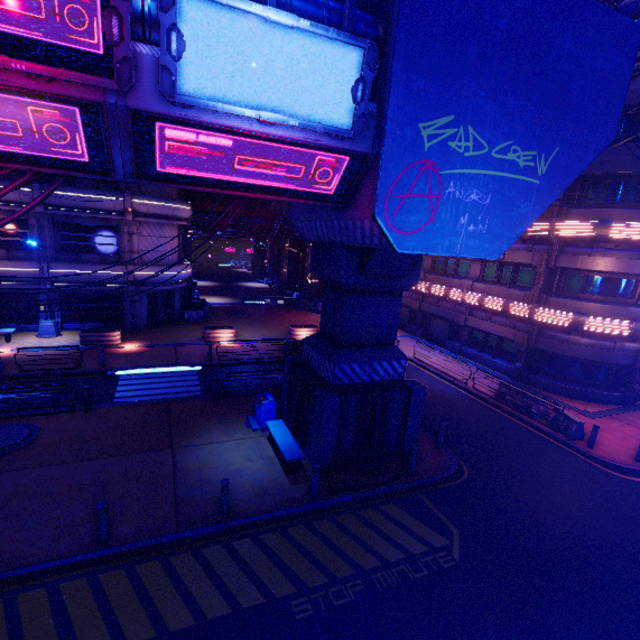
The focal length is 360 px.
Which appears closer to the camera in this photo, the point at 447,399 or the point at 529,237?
the point at 447,399

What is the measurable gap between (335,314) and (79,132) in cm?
852

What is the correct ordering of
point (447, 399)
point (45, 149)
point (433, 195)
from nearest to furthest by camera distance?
point (45, 149) < point (433, 195) < point (447, 399)

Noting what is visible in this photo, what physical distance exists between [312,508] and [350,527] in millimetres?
1168

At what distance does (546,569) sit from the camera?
9276 millimetres

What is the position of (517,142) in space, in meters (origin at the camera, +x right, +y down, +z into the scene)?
(4.73, -4.26, 8.90)

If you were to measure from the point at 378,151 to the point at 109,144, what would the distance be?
516 cm

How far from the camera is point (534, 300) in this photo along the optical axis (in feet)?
69.2

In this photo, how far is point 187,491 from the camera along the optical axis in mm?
10355

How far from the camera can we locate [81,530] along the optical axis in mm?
8655

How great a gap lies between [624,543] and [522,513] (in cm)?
258

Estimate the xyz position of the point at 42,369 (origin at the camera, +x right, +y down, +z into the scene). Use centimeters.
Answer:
(-1392, 247, 1737)

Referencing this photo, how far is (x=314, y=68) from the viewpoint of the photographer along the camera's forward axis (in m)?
6.50

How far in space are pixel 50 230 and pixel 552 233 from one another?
29721 mm

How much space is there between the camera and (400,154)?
7.72 meters

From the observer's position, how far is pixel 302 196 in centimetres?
842

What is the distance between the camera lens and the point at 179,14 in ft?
18.0

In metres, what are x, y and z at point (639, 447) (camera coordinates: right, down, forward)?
(12.46, 5.01, 14.45)

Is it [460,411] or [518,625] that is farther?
[460,411]

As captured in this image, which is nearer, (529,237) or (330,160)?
(330,160)

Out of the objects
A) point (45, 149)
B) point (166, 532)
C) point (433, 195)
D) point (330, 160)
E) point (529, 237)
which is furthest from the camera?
point (529, 237)

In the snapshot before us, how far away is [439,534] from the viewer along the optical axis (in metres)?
10.1

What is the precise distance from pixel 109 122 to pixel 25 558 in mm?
9438
